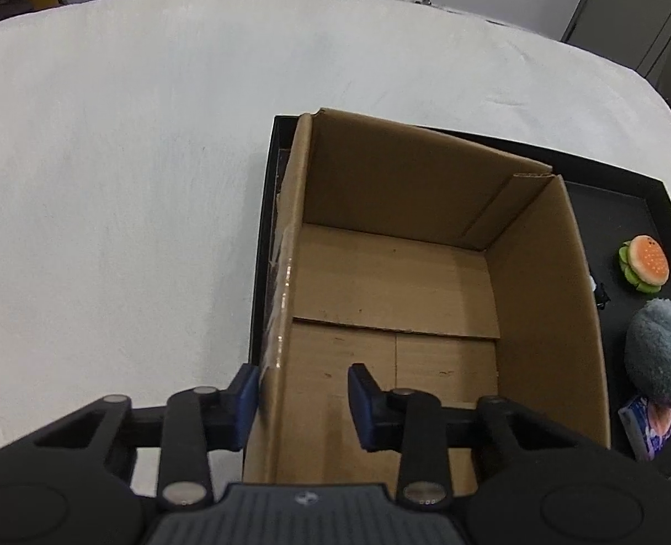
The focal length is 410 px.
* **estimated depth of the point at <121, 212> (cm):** 27.1
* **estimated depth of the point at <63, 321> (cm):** 22.5
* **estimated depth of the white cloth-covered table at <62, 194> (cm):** 27.2
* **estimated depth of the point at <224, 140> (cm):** 31.6
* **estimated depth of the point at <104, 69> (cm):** 35.4
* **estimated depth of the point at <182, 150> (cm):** 30.6
